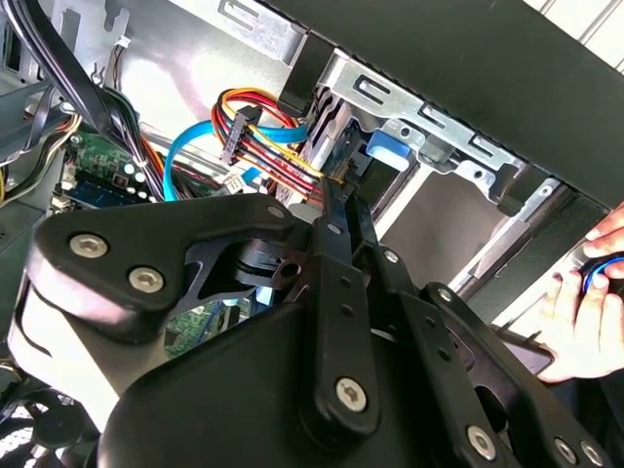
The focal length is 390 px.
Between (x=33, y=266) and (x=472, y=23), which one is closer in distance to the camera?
(x=33, y=266)

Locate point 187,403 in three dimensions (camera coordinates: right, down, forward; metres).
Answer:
(-0.019, 0.026, 0.059)

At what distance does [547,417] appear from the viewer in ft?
0.279

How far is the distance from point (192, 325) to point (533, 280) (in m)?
0.326

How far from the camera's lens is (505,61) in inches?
4.61

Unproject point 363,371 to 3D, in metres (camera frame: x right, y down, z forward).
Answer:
(0.010, 0.026, 0.070)

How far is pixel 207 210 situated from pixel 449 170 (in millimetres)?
100

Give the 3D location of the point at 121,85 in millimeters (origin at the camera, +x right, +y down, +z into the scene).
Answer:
(-140, -109, 283)

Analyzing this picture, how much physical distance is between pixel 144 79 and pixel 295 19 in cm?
21.2

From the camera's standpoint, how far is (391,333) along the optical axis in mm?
97

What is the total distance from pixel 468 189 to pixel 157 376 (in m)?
0.203

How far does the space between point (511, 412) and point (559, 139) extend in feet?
0.302

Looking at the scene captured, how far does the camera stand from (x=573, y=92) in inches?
4.80

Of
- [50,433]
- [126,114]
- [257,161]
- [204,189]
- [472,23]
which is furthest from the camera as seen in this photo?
[50,433]

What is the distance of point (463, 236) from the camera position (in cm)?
20.7

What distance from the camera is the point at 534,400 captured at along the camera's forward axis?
8.9 centimetres

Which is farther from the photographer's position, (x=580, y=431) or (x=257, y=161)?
(x=257, y=161)

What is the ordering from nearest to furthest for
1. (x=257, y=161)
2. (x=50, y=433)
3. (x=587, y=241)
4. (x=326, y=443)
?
(x=326, y=443) < (x=257, y=161) < (x=50, y=433) < (x=587, y=241)

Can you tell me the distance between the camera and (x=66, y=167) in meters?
0.298

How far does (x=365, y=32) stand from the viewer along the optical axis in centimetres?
11.3

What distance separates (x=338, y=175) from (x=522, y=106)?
0.070 meters

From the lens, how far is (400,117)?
0.131 metres

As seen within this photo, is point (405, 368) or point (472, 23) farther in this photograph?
point (472, 23)
